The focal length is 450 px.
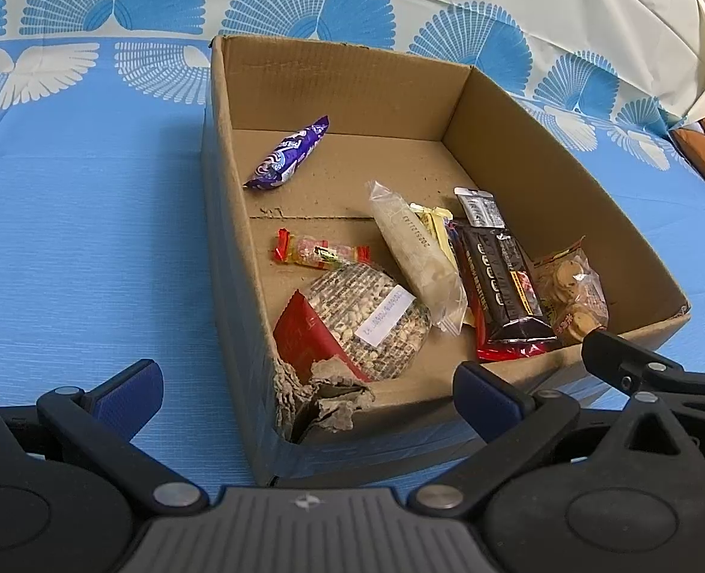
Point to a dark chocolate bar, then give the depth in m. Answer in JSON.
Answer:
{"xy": [504, 286], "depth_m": 0.308}

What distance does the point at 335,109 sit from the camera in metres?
0.43

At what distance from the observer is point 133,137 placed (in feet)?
1.36

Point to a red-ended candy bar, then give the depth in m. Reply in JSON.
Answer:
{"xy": [320, 251], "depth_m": 0.320}

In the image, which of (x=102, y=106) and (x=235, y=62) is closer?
(x=235, y=62)

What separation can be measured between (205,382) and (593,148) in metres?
0.77

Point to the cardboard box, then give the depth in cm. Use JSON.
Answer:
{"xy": [552, 193], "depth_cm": 36.3}

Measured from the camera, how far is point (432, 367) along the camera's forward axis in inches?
11.59

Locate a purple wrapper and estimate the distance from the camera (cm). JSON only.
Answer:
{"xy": [287, 152], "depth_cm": 36.5}

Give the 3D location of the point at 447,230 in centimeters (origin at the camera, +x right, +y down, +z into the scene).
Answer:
(7.8, -4.5, 35.9)

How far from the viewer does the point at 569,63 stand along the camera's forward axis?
2.487ft

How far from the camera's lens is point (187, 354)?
281mm

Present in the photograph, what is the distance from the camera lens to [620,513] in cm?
5.4

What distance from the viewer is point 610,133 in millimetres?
816

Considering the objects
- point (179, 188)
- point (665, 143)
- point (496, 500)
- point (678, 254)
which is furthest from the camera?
point (665, 143)

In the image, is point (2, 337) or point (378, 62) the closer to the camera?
point (2, 337)

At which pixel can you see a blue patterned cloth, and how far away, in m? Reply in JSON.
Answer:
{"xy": [41, 247], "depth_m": 0.297}

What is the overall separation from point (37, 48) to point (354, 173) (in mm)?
502

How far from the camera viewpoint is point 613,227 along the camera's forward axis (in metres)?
0.30

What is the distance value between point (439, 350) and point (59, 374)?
25.5 cm

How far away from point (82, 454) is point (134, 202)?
13.38 inches

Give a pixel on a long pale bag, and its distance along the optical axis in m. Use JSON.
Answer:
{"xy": [417, 253], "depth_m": 0.296}

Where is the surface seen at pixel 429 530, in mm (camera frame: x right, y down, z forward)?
(11, 34, 55)
